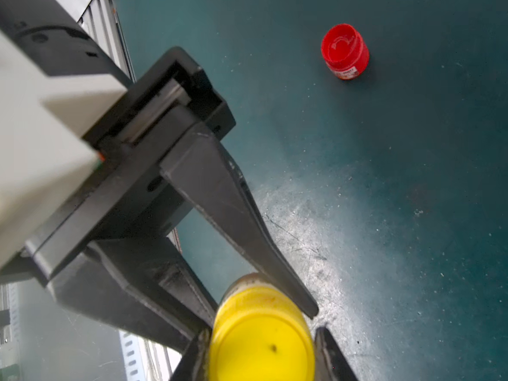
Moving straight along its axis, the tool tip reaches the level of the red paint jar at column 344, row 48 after 0.194 m.
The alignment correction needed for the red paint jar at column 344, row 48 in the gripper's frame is 0.070 m right and 0.073 m up.
